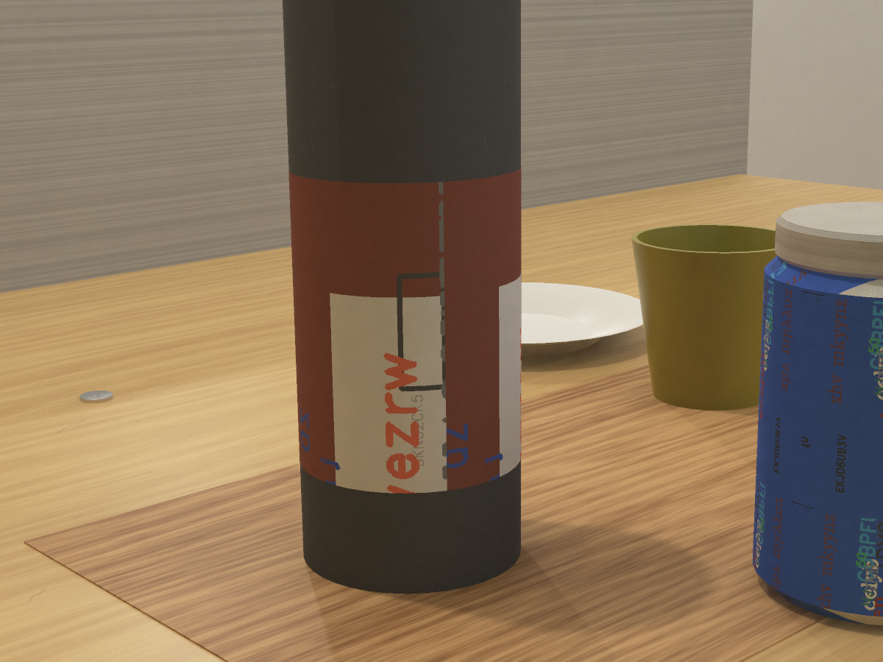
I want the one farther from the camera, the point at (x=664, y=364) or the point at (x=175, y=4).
the point at (x=175, y=4)
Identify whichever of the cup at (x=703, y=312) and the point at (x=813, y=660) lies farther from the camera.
the cup at (x=703, y=312)
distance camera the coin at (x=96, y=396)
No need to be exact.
32 inches
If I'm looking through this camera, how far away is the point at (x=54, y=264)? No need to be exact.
44 inches
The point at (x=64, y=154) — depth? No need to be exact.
43 inches
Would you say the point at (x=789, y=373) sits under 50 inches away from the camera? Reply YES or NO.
YES
